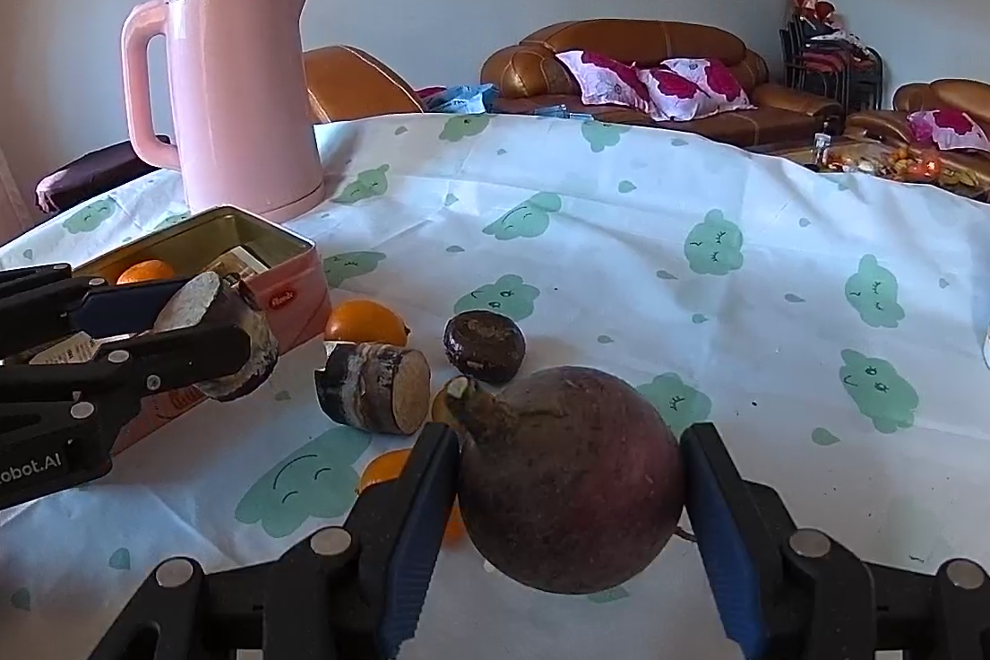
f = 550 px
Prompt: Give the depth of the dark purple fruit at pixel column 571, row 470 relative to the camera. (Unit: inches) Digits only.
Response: 3.7

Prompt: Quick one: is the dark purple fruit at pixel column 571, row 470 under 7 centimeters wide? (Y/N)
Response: Y.

